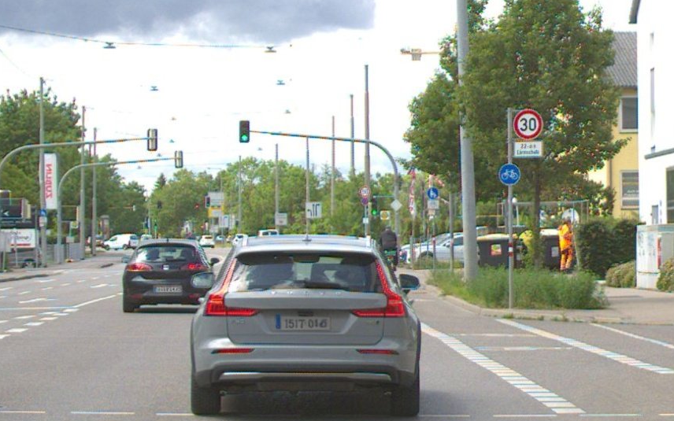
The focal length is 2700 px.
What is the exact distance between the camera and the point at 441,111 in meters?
77.3

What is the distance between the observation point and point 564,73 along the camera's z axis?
2258 inches

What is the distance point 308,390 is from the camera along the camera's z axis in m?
20.6

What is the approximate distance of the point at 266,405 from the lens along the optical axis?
21316 mm

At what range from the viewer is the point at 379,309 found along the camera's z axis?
20.6 m

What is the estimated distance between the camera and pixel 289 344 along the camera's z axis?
20.6 metres

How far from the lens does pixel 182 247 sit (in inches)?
2057

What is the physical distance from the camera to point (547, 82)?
185 feet
